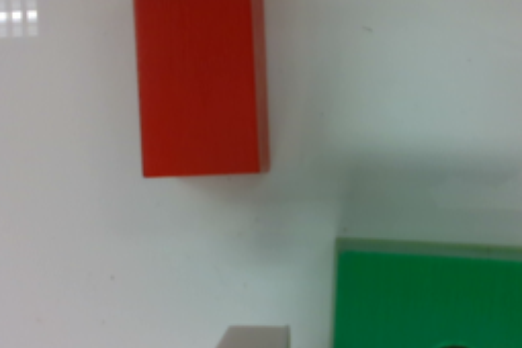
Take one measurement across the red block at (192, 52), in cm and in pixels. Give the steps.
True size ≈ 3.2 cm
Endpoints: (137, 55), (264, 50)
Apparent size = √((264 − 137)² + (55 − 50)²) = 127 px
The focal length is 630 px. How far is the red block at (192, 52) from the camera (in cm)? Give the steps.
Distance from the camera = focal length × true size ÷ apparent size = 630 × 3.2 ÷ 127 = 15.9 cm
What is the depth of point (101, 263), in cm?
18.1
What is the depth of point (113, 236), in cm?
18.1
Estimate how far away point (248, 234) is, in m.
0.181
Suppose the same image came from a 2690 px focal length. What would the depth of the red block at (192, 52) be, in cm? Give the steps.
Distance from the camera = focal length × true size ÷ apparent size = 2690 × 3.2 ÷ 127 = 67.8 cm
